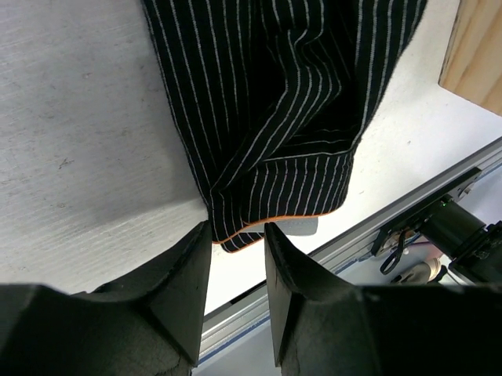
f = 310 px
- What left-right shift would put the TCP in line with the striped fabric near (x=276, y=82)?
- It's 0.015 metres to the right.
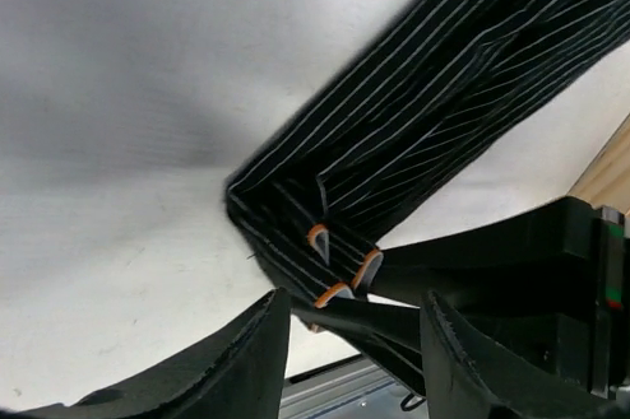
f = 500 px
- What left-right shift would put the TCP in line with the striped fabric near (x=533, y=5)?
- It's 0.063 metres to the right.
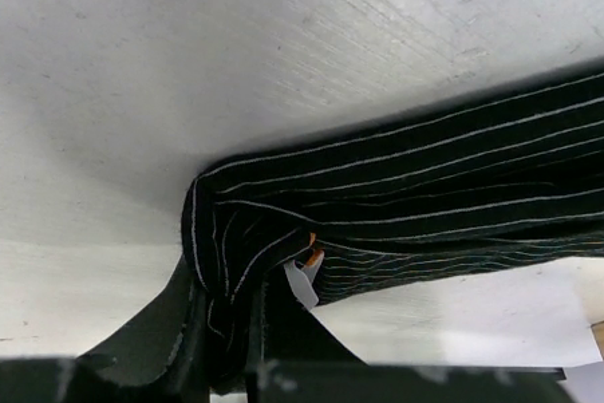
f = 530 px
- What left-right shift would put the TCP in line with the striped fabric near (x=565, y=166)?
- It's 0.079 metres to the right.
